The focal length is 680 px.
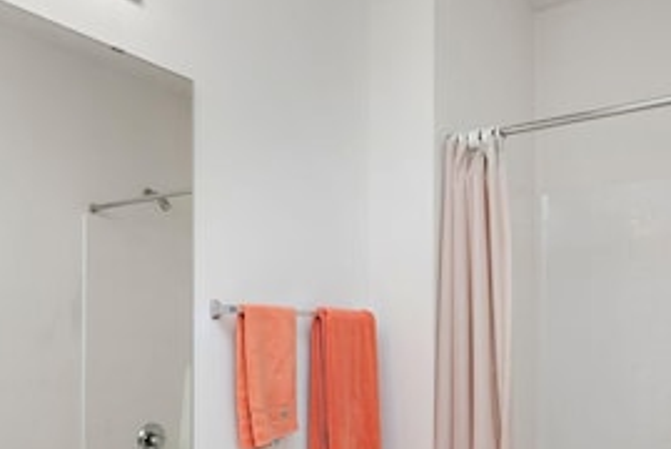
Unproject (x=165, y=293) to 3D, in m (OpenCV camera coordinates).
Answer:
(-0.39, 0.17, 1.59)

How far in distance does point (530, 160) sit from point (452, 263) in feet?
2.97

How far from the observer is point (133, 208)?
1.55 meters

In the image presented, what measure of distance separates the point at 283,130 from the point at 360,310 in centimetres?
60

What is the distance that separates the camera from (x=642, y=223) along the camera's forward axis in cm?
261

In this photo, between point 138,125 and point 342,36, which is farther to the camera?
point 342,36

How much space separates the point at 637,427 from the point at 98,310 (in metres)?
2.02

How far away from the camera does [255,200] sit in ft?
6.12

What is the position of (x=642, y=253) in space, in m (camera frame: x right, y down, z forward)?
(1.17, 0.12, 2.59)

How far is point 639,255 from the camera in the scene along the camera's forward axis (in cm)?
260

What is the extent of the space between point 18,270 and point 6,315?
0.29 ft

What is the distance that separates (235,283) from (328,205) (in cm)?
48

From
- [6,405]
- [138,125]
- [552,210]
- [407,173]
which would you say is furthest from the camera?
[552,210]

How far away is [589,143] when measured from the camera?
279 cm

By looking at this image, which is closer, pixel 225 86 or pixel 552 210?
pixel 225 86

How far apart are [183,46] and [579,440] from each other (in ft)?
6.62

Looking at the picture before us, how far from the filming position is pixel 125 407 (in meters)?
1.47

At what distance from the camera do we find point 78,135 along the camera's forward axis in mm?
1482

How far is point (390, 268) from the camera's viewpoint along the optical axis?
7.35 feet

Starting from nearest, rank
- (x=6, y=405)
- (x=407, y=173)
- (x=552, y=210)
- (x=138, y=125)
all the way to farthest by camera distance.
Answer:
(x=6, y=405) → (x=138, y=125) → (x=407, y=173) → (x=552, y=210)

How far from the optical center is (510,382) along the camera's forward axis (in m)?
2.04

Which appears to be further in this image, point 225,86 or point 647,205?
point 647,205

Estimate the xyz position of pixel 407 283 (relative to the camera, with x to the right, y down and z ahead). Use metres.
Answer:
(0.23, 0.20, 2.19)
